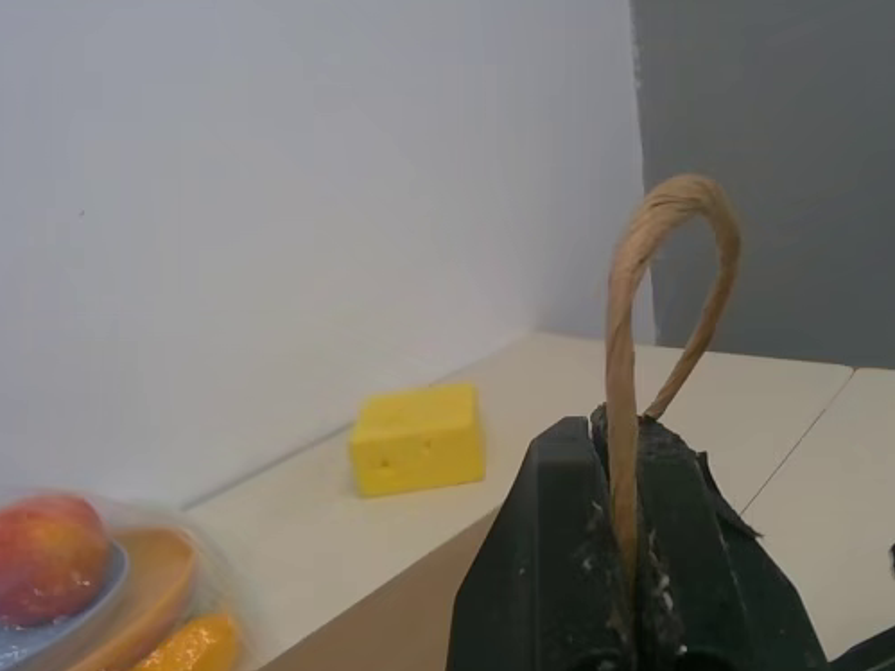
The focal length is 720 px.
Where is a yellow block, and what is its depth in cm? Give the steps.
Pixel: (420, 440)
Edge pixels: (348, 450), (483, 430)
Size in pixels = √((483 - 348)² + (450 - 430)²) = 136 px
Actual size ≈ 10.3 cm
Distance from the camera = focal length × actual size / size in pixels = 720 × 10.3 / 136 = 54.5 cm
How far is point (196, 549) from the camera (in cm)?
42.7
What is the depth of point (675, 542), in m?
0.065
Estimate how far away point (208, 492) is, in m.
0.594
